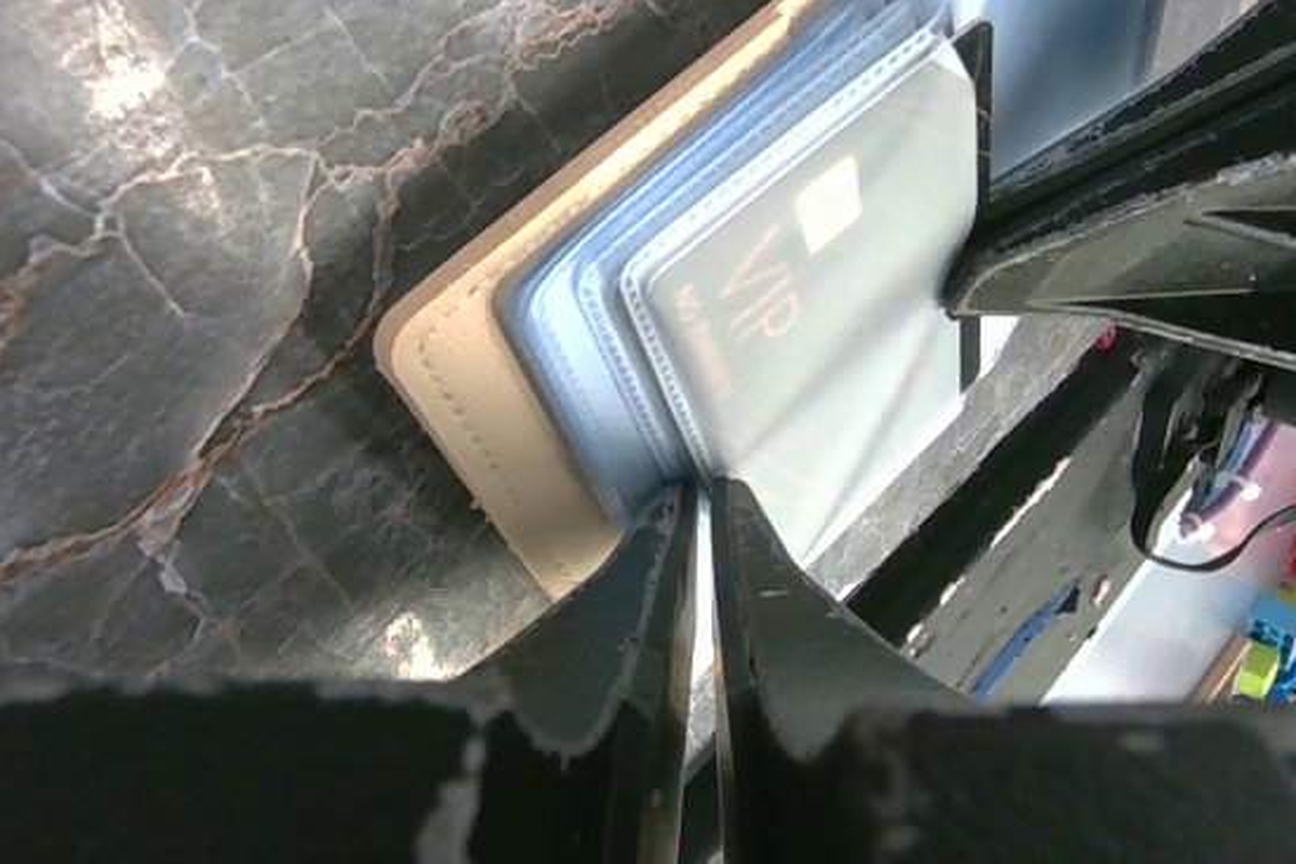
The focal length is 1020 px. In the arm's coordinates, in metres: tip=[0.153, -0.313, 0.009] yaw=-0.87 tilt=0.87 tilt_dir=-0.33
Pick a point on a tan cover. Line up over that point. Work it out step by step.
Tan cover: at (446, 361)
Spot straight below the gripper: (663, 486)
Offset right in the image: about -0.039 m
Offset up in the image: about 0.038 m
Image right, in the arm's axes = (cos(yaw), sin(yaw)) = (cos(-0.87), sin(-0.87)) = (0.645, -0.764)
Image up, in the arm's axes = (-sin(yaw), cos(yaw)) = (0.764, 0.645)
Move = offset right * image right + offset up * image up = -0.039 * (0.645, -0.764) + 0.038 * (0.764, 0.645) = (0.004, 0.054) m
New position = tip + move = (0.153, -0.313) + (0.004, 0.054) = (0.157, -0.259) m
Distance to move = sqrt(0.004^2 + 0.054^2) = 0.054 m
Lined up to begin with (within 0.02 m)? 0.054 >= 0.02, so no
